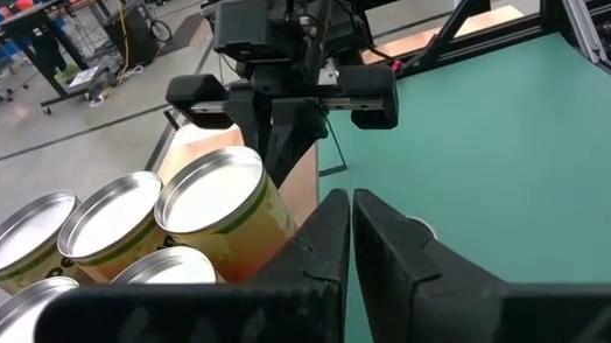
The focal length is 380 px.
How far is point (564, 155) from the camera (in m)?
0.453
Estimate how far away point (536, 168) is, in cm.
45.1
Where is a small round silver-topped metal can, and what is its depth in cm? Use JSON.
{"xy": [18, 258], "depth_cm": 22.1}
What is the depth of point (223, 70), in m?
3.286
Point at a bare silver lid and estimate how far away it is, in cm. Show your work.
Location: (215, 183)
Edge pixels: (158, 223), (259, 156)
Size in the image = sqrt((259 - 158)^2 + (223 - 156)^2) = 121 px
Physical size: about 6.6 cm
Depth = focal length * physical size / size in the image = 380 * 6.6 / 121 = 20.7 cm
